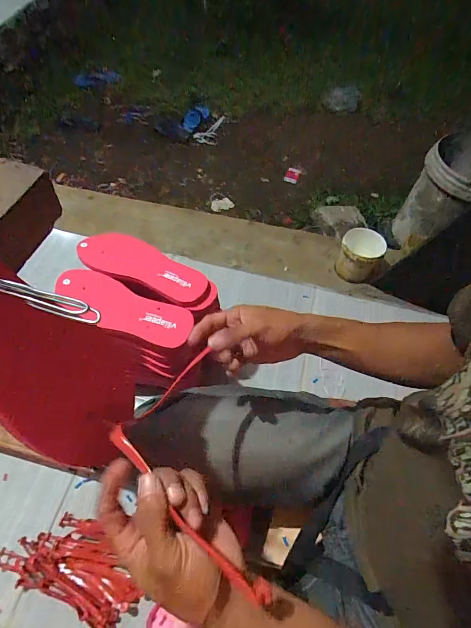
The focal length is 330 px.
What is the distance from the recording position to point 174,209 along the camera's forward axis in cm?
116.6

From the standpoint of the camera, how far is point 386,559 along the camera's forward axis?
0.349m

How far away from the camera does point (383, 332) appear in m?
0.388

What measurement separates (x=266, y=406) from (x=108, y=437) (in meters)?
0.246

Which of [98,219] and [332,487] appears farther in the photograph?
[98,219]

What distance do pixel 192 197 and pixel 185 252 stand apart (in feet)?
2.318

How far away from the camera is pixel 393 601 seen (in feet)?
1.064

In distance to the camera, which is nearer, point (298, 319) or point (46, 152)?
point (298, 319)

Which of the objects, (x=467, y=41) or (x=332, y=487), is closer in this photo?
(x=332, y=487)

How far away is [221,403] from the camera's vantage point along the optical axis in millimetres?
445

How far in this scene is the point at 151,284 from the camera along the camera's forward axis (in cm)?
57.5

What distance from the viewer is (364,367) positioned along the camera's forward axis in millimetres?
389

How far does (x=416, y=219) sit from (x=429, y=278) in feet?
1.218

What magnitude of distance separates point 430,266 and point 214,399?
862 mm

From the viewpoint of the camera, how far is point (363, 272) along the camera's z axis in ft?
3.433

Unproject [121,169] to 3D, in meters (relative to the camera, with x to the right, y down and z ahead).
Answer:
(-0.531, -0.672, 1.558)

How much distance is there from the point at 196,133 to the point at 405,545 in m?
1.822

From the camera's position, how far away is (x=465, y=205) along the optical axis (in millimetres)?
1007

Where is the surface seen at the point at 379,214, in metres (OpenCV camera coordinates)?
(0.642, -0.443, 1.489)

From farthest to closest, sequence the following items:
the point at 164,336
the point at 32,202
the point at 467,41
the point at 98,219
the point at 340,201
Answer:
the point at 340,201 > the point at 98,219 > the point at 467,41 > the point at 164,336 > the point at 32,202

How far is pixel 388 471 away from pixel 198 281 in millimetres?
389

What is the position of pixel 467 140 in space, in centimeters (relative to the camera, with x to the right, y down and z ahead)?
(73.6, -55.0, 105.9)

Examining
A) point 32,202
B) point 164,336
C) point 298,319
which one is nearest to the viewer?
point 32,202
